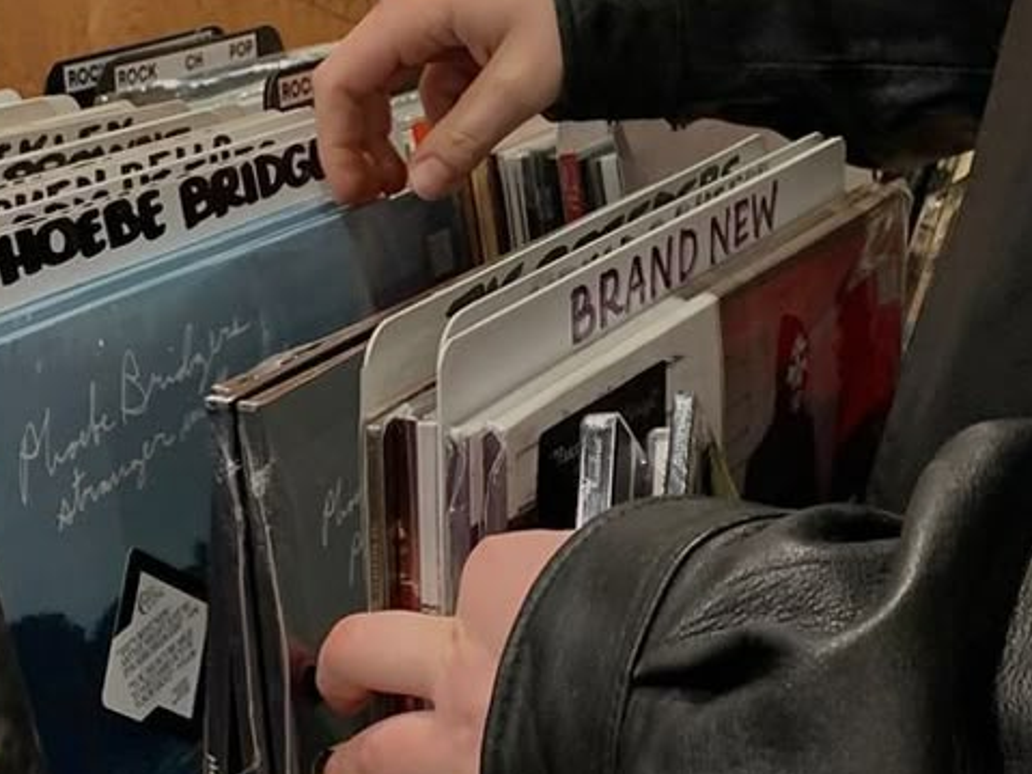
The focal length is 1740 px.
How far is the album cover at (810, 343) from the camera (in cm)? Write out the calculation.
Edge pixels: (851, 189), (851, 494)
Physical size ~ 16.9 cm
Apparent size = 494 - 189 = 305 px
Depth = focal length * physical size / apparent size = 1740 * 16.9 / 305 = 96.4 cm
